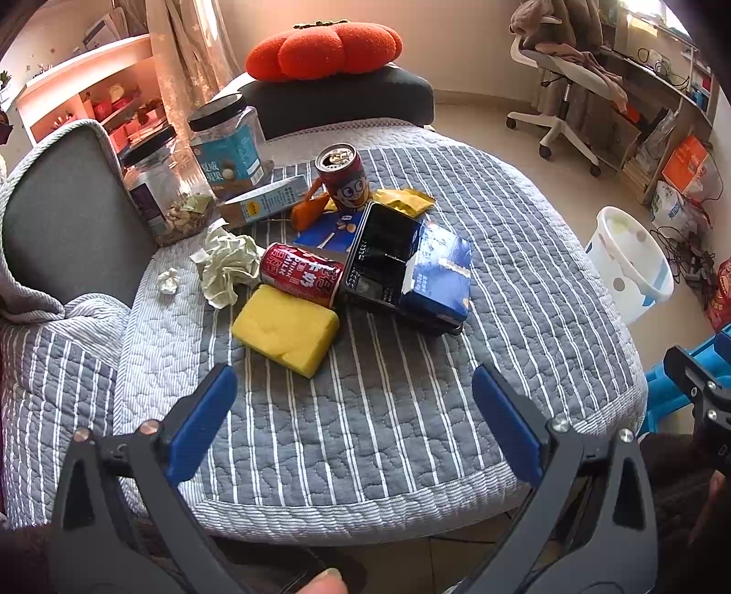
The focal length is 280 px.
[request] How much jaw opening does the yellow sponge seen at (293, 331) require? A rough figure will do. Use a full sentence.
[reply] In reality, the yellow sponge seen at (293, 331) is 0.06 meters wide.
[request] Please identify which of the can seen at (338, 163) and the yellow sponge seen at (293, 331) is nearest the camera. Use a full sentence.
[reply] Between the can seen at (338, 163) and the yellow sponge seen at (293, 331), the one that comes first in depth is the yellow sponge.
